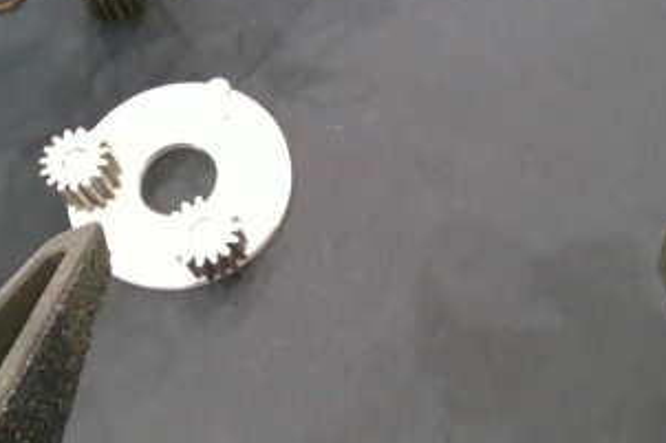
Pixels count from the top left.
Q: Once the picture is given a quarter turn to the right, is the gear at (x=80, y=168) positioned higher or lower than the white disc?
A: higher
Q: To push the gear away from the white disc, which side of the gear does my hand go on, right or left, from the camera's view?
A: right
